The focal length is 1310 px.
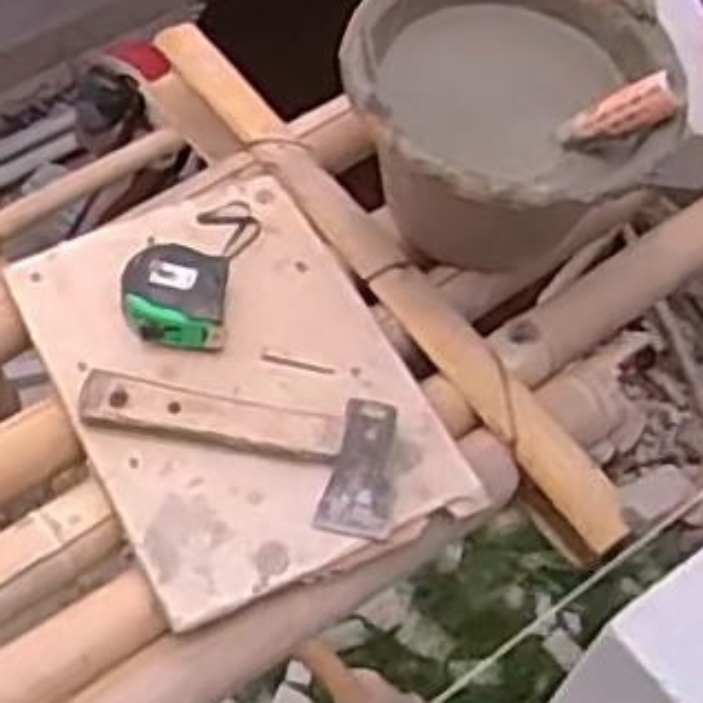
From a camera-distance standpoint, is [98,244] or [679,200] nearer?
[98,244]

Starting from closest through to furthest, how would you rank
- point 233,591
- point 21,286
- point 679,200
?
point 233,591, point 21,286, point 679,200

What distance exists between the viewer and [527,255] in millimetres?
1048

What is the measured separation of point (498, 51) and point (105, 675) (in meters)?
0.555

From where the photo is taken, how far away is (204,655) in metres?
0.887

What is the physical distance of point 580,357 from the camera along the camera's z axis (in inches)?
42.39

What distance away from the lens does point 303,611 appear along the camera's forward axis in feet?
2.993

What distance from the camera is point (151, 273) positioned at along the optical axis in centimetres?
97.4

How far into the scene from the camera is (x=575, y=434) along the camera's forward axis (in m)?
1.019

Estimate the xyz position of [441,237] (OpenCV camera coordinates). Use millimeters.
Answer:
(71, -92, 1071)

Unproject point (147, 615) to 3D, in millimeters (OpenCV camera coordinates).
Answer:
(-140, 180, 892)

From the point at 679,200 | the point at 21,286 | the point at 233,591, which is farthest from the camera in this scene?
the point at 679,200

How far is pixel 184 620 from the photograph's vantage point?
876 mm

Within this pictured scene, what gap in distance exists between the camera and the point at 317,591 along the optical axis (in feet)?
2.994

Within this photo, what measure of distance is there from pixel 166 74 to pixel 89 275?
24.4cm

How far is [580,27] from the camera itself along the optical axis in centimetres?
102.6

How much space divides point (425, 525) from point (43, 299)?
34.6 cm

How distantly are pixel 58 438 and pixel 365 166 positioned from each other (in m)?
0.347

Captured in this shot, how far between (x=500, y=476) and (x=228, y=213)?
299 millimetres

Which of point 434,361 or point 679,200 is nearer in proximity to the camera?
point 434,361

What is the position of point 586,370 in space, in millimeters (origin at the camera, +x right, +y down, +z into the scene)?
(180, 14, 1036)

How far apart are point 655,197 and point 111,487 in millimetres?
535

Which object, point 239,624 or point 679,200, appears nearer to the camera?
point 239,624
